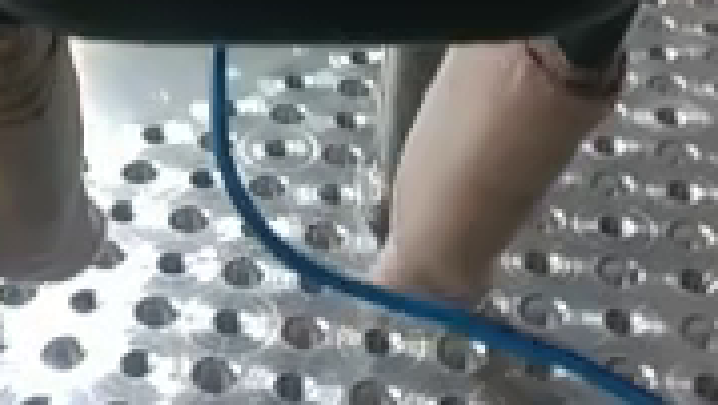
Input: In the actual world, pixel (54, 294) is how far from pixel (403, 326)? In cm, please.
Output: About 6.7 cm.
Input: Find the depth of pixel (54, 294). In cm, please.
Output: About 23.3 cm.
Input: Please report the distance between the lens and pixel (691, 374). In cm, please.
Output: About 22.8 cm.
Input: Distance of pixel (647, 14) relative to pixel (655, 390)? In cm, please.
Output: About 13.6 cm.
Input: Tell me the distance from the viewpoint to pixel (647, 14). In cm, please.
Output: About 33.0 cm.
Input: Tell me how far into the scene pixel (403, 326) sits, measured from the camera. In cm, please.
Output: About 23.3 cm.
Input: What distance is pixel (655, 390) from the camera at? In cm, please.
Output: About 22.4 cm.
